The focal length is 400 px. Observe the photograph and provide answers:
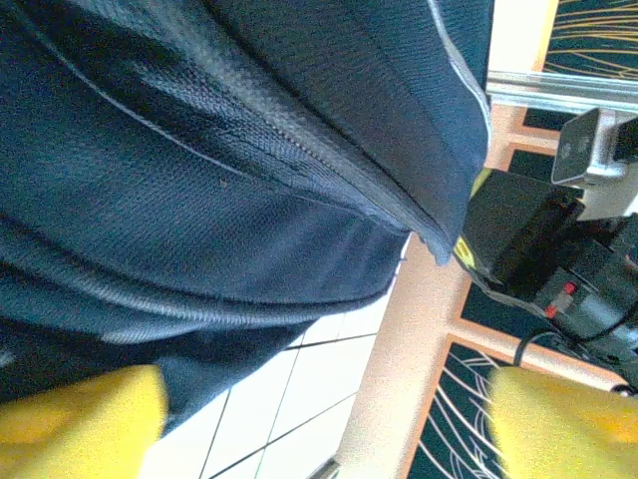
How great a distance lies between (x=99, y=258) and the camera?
0.074 metres

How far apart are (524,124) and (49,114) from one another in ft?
2.477

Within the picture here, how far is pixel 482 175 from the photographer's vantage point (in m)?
0.218

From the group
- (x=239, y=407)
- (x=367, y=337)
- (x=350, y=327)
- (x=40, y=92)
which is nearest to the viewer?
(x=40, y=92)

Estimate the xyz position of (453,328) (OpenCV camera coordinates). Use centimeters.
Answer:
(22.8, 14.6, 66.1)

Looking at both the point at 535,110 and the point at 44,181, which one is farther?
the point at 535,110

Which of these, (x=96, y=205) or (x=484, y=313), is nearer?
(x=96, y=205)

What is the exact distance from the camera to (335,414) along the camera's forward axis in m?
0.559

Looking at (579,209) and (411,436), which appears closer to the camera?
(579,209)

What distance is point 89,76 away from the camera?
0.064 metres

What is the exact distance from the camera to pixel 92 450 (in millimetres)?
65

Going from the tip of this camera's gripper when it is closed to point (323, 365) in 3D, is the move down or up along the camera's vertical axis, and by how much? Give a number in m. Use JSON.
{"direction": "down", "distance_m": 0.108}

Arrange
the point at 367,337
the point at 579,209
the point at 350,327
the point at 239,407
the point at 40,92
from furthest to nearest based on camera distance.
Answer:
the point at 367,337 → the point at 350,327 → the point at 239,407 → the point at 579,209 → the point at 40,92

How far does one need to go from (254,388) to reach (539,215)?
0.242m

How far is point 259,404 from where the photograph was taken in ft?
1.108

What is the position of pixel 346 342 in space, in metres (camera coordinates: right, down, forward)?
(0.038, 0.130, 0.507)

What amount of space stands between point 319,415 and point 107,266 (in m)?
0.478

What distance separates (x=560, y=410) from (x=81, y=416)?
8.4cm

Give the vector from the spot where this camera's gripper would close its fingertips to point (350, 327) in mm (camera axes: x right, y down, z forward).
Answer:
(41, 75, 409)

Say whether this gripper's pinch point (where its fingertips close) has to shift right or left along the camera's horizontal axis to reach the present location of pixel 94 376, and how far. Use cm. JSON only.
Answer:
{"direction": "left", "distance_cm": 4.9}

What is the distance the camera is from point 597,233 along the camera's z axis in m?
0.200

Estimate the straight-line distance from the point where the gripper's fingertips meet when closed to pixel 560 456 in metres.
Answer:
0.049

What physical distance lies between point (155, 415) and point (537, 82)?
0.763m

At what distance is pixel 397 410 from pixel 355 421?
0.077 m

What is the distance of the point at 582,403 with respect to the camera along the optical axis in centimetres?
7.2

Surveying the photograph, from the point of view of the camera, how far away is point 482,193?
0.217m

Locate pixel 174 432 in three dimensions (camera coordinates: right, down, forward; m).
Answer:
(-0.088, 0.118, 0.242)
